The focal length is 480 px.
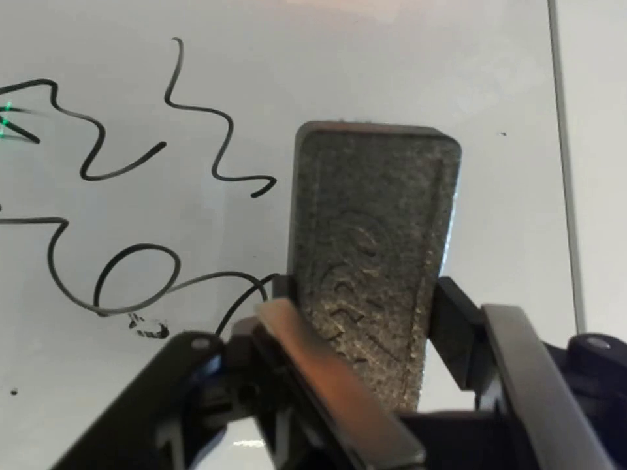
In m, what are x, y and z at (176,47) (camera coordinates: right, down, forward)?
(-0.083, -0.113, 0.284)

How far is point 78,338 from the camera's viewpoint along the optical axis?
237mm

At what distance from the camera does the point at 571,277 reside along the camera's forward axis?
1.044ft

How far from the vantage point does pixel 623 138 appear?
0.357m

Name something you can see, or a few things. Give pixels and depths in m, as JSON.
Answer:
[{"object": "markings", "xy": [101, 134], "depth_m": 0.262}, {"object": "white board", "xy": [19, 32], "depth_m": 0.258}, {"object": "black eraser", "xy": [373, 196], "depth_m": 0.159}]

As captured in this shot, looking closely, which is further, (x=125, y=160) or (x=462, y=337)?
(x=125, y=160)

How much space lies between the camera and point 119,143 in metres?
0.263

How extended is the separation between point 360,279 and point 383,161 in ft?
0.132

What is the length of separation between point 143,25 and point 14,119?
0.304 feet

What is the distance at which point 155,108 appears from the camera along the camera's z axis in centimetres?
27.3

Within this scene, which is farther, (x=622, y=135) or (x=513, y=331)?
(x=622, y=135)

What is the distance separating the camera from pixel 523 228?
1.045 ft

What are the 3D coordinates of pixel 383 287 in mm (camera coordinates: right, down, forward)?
(24, 18, 167)

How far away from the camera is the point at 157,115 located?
0.273 m

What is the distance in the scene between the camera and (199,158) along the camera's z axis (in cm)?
27.4

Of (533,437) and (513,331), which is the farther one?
(513,331)

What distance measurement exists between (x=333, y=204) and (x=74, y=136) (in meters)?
0.176

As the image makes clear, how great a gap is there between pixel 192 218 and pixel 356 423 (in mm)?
205
